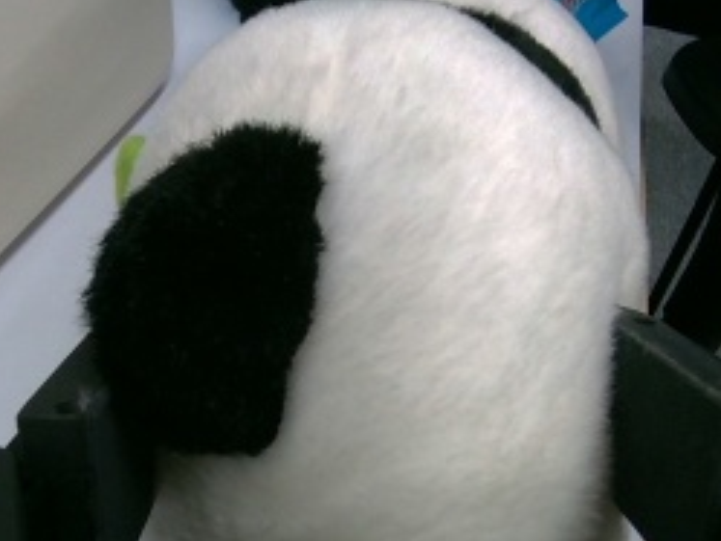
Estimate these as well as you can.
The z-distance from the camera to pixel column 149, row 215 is 3 inches.
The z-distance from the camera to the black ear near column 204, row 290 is 3 inches.
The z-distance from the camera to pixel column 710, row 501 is 3 inches.
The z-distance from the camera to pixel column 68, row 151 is 11 inches.
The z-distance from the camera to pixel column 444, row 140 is 3 inches.
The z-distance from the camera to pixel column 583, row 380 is 3 inches.
